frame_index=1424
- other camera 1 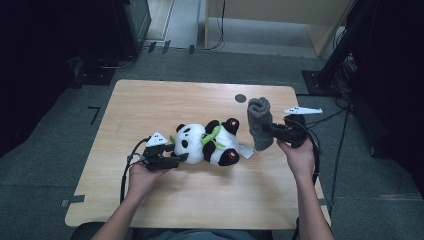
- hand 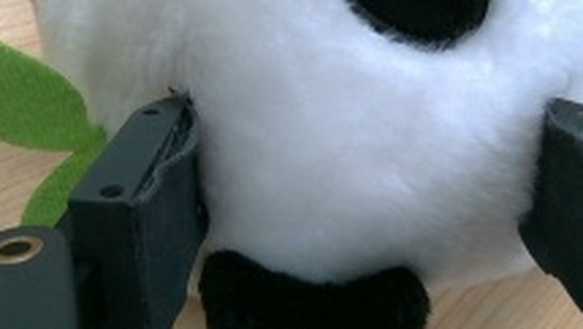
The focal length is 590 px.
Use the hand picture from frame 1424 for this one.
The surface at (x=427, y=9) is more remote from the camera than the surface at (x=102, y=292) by 1.0 inches.
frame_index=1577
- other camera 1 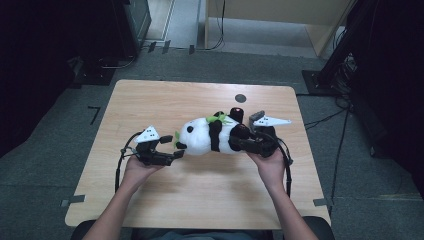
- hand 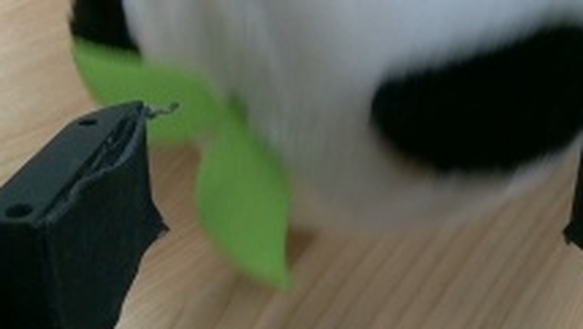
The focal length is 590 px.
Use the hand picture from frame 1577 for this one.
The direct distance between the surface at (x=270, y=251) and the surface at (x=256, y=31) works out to 2.0 inches.
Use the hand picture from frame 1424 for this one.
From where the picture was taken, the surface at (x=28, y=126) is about 5.3 inches away.
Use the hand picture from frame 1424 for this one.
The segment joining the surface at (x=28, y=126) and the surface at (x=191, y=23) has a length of 2.2 inches.
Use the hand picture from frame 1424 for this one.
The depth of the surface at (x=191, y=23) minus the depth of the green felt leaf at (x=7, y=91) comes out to -1.0 inches.
